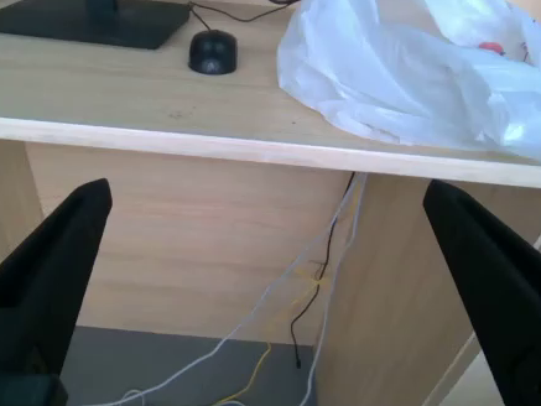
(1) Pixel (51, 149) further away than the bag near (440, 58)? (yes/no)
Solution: yes
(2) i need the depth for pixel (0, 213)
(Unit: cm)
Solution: Looks like 73.7 centimetres.
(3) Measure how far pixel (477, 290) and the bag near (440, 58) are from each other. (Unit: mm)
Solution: My estimate is 203 millimetres.
